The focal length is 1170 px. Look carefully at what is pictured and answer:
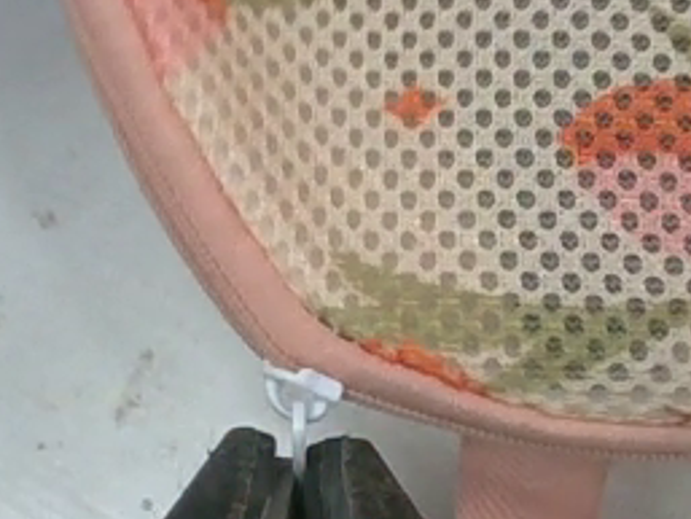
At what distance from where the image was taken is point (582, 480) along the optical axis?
0.180 m

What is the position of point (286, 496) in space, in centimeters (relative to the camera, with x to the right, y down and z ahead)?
(-0.6, 2.5, 12.3)

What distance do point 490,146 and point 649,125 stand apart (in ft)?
0.063

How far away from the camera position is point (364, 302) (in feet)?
0.454

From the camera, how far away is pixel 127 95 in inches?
5.64

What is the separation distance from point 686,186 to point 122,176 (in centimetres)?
11.8

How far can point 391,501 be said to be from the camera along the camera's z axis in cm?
11.5

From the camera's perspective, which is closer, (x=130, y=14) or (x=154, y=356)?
(x=130, y=14)

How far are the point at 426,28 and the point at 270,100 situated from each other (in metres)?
0.022

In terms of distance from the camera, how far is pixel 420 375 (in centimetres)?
13.4

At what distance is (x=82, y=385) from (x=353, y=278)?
89 millimetres

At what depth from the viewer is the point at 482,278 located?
13.9 centimetres

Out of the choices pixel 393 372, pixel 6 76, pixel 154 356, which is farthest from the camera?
pixel 6 76

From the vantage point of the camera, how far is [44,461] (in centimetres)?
20.8

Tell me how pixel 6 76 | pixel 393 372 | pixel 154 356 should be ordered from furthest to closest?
pixel 6 76
pixel 154 356
pixel 393 372

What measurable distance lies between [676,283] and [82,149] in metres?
0.130

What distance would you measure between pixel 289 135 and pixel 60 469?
3.60 inches

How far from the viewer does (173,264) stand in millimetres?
214

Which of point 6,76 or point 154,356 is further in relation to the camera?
point 6,76

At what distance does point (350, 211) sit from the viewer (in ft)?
0.467

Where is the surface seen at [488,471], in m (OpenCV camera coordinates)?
(0.022, 0.033, 0.181)

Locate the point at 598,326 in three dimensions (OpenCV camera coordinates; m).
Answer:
(0.029, 0.008, 0.135)
